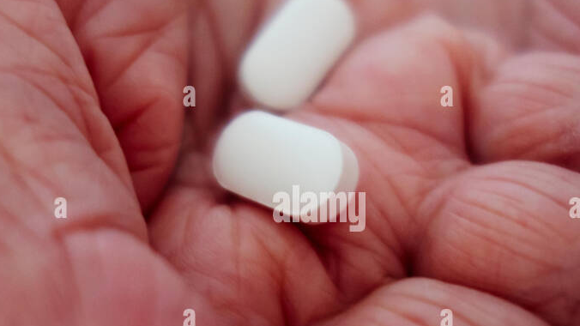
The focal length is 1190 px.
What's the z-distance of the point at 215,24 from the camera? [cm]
From where the picture was taken, the point at 215,24 is about 16.6 centimetres away.
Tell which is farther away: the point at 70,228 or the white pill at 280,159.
Looking at the point at 70,228 and the white pill at 280,159, the one further back is the white pill at 280,159.
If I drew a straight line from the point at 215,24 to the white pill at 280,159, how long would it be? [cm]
The distance from the point at 215,24 to the white pill at 280,159 is 4.2 centimetres.
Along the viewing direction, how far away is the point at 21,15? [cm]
From the viewpoint of this photo, the point at 21,15 is 11.8 centimetres away.
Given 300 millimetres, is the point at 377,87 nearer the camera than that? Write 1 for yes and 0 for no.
1
